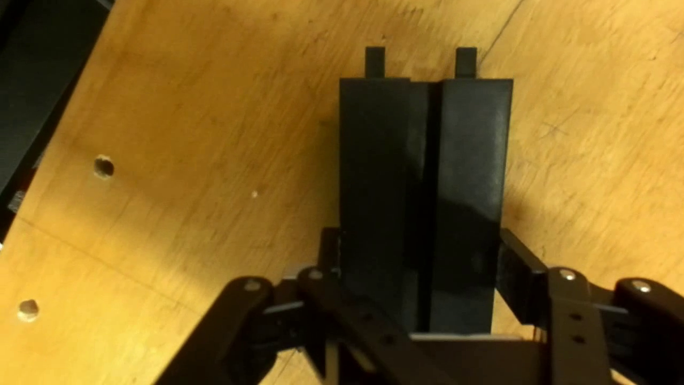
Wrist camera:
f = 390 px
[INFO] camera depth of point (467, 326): 0.162 m
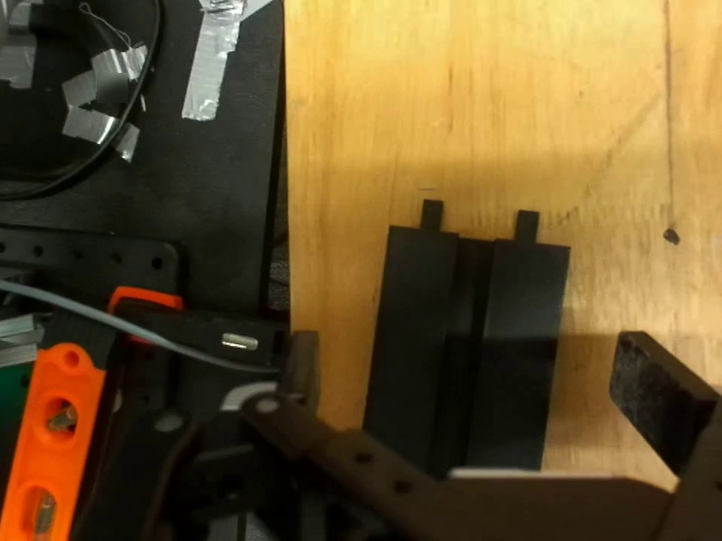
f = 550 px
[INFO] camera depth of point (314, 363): 0.136 m
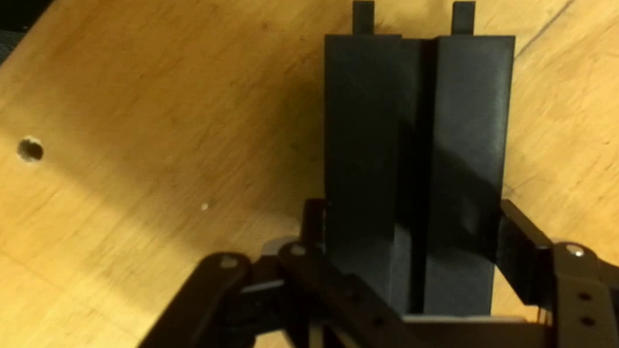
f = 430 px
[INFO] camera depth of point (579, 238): 0.201 m
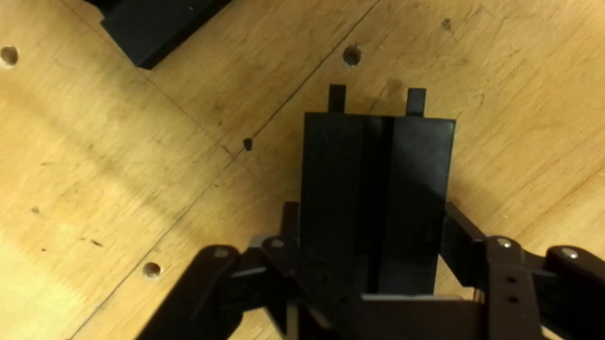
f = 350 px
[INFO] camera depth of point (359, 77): 0.178 m
